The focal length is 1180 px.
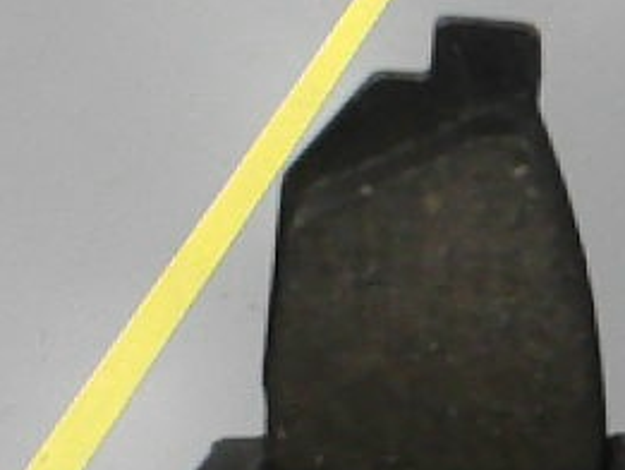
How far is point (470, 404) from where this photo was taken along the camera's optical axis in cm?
12.3

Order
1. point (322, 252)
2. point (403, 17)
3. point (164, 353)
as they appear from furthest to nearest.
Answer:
1. point (403, 17)
2. point (164, 353)
3. point (322, 252)

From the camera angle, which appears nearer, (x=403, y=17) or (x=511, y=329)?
(x=511, y=329)

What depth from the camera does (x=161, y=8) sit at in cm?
196.8

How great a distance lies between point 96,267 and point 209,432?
0.300 metres

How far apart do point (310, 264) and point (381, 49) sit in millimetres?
1829

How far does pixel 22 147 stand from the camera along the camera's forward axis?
1.703m

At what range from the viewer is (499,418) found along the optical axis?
0.403 ft

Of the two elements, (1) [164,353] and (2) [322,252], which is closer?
(2) [322,252]

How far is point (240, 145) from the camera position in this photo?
1.718 metres

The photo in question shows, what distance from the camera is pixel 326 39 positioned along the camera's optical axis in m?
1.921

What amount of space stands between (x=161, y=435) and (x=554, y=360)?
126.7cm

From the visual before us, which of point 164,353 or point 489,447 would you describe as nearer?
point 489,447

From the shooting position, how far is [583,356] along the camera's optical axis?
0.123 meters

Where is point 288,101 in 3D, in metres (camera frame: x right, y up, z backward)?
(-0.035, 0.198, -1.796)

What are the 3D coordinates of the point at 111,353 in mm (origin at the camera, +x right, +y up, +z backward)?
(-235, -141, -1439)

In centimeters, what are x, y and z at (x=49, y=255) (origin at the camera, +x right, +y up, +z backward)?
(-33.0, -2.7, -155.2)

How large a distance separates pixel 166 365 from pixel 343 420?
1325 millimetres

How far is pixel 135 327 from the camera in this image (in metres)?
1.472

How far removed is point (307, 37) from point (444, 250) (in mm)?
1831

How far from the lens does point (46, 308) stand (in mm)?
1489

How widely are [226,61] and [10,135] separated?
34.6cm

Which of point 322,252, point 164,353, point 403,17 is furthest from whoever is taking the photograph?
point 403,17
